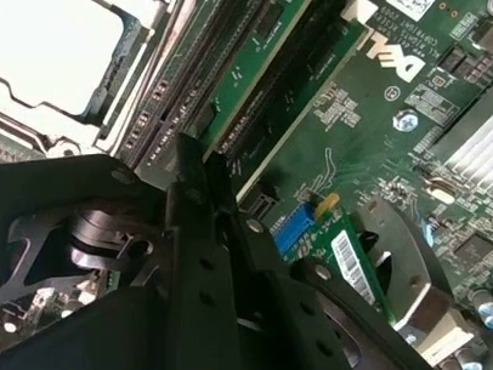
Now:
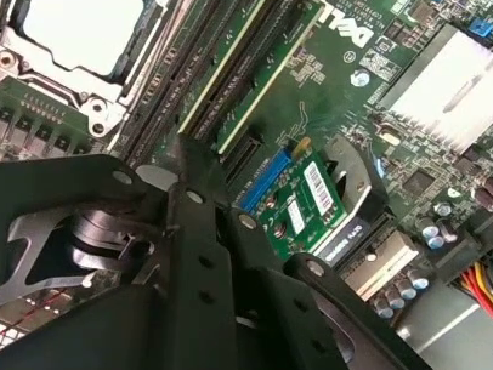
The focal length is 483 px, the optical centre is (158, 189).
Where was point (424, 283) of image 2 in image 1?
[477, 367]
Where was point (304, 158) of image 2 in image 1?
[331, 222]
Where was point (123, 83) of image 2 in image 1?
[100, 123]
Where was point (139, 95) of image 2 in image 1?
[121, 137]
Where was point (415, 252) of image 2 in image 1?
[469, 335]
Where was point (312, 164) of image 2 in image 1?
[342, 233]
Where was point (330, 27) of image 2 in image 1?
[369, 55]
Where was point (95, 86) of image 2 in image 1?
[65, 127]
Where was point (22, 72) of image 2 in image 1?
out of view
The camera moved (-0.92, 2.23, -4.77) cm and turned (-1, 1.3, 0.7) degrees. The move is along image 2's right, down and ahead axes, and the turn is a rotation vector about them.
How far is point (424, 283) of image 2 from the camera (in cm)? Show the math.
Match in image 1: (477, 367)
Lens distortion: too large to triangulate
Estimated depth ≈ 26.5 cm
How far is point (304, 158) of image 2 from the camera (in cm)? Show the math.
Match in image 1: (331, 222)
Lens distortion: small
Corrected for the turn = (331, 222) rotated by (1, -1.3, -0.7) degrees = (319, 211)
Shift in y = 211 − 158 = 53 px
Pixels from centre = 211 − 189 = 22 px
Depth = (focal length × move down − pixels from centre × move ahead) ÷ shift = (483 × 2.23 − 22 × (-4.77)) ÷ 53 = (1077.09 − (-104.94)) ÷ 53 = 1182.03 ÷ 53 = 22.3 cm
